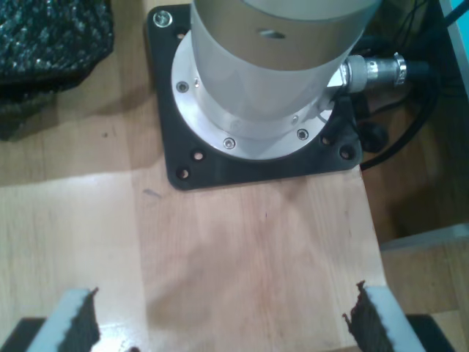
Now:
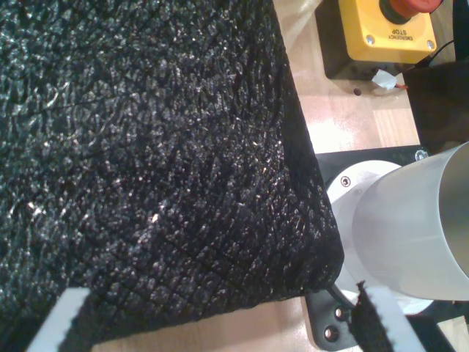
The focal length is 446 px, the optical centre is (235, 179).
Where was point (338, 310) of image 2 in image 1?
[199, 154]
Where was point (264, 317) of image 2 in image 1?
[115, 155]
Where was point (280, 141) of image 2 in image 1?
out of view
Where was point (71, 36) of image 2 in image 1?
out of view
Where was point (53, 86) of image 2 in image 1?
out of view
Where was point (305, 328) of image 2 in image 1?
[159, 168]
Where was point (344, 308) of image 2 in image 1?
[203, 151]
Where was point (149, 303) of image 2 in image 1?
out of view
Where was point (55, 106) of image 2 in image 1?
out of view
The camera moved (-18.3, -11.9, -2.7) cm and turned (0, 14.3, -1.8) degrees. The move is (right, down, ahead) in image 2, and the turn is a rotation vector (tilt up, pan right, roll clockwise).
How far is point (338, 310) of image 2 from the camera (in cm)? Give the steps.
In image 1: (199, 154)
Lens distortion: small
Corrected for the turn = (199, 154) rotated by (0, -14.3, 1.8) degrees = (83, 150)
Disparity in x = 83 - 338 = -255 px
Pixels from centre = 83 - 235 = -152 px
Depth = (focal length * move right - pixels from centre * move ahead) / disparity = (446 * (-18.3) - (-152) * (-2.7)) / (-255) = (-8161.8 - 410.4) / (-255) = -8572.2 / (-255) = 33.6 cm
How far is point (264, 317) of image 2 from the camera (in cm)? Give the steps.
In image 1: (115, 155)
Lens distortion: small
Corrected for the turn = (115, 155) rotated by (0, -14.3, 1.8) degrees = (-15, 146)
Disparity in x = -15 - 264 = -279 px
Pixels from centre = -15 - 235 = -250 px
Depth = (focal length * move right - pixels from centre * move ahead) / disparity = (446 * (-18.3) - (-250) * (-2.7)) / (-279) = (-8161.8 - 675) / (-279) = -8836.8 / (-279) = 31.7 cm
